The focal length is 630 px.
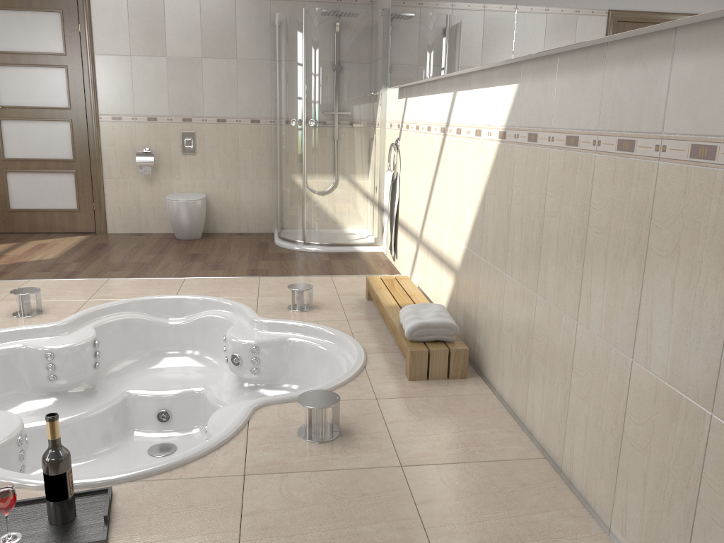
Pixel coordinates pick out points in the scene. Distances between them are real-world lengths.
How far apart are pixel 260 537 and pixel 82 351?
6.40ft

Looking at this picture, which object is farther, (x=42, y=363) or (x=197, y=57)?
(x=197, y=57)

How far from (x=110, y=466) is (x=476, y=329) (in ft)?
6.37

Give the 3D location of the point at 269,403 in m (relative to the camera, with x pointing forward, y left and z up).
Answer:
(2.43, 0.36, -0.51)

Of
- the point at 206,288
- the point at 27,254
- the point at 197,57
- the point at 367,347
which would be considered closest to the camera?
the point at 367,347

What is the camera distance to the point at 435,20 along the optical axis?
317 centimetres

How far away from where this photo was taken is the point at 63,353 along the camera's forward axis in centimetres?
314

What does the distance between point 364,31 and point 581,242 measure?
3.53 meters

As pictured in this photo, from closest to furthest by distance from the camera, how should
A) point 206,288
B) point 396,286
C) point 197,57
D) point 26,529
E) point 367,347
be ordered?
1. point 26,529
2. point 367,347
3. point 396,286
4. point 206,288
5. point 197,57

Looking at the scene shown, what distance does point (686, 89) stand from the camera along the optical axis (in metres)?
1.39

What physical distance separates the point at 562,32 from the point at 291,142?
11.6 ft

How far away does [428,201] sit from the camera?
12.1 feet

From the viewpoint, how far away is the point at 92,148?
559 cm

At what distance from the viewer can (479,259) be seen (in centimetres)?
281

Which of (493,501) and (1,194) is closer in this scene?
(493,501)

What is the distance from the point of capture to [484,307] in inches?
108

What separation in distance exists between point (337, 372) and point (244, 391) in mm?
614

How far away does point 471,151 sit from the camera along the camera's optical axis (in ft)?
9.50

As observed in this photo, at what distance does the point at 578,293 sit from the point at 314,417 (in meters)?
0.97

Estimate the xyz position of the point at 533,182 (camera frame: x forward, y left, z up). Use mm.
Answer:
(2210, -604, 313)

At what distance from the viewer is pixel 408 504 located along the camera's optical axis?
1.83 meters

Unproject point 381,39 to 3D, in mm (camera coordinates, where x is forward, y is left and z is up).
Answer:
(4884, -151, 1809)

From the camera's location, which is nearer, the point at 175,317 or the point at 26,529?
the point at 26,529
